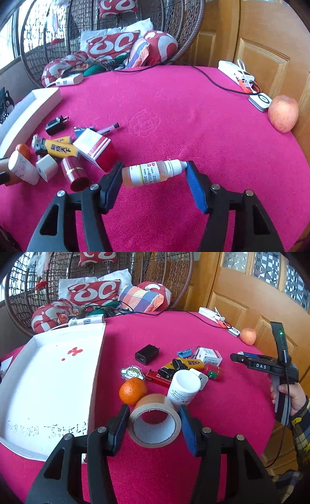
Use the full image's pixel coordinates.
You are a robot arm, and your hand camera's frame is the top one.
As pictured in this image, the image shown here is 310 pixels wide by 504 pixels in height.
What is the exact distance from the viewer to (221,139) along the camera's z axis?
0.17 meters

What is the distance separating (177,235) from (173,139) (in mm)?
132

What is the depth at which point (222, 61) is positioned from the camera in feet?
1.25

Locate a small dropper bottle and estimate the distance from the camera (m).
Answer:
[148,174], 0.103 m

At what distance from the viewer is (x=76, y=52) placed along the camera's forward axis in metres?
0.67

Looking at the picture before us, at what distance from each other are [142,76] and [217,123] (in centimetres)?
25.7

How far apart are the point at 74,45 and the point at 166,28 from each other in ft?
2.29

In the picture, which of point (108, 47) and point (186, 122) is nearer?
point (186, 122)

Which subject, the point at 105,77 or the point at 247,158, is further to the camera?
the point at 105,77

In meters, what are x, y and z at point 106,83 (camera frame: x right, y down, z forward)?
(-0.146, -0.131, 0.335)

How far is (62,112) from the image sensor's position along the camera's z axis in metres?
0.25

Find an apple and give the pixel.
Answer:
[283,113]

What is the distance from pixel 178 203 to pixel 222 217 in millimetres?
82

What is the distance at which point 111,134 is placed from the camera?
192 millimetres

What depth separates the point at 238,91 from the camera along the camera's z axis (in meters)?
0.29

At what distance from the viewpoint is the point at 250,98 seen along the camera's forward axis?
24.8cm

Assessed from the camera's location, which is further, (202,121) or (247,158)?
(202,121)

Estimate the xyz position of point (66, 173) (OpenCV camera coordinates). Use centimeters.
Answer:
(-10.8, 5.6, 11.2)

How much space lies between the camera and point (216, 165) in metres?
0.14
